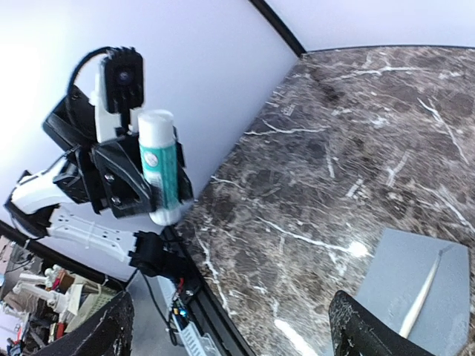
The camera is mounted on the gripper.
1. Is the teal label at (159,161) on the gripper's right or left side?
That's left.
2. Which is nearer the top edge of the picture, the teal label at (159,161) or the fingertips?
The teal label at (159,161) is nearer the top of the picture than the fingertips.
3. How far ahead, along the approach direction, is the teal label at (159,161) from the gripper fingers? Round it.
Around 8 centimetres forward.
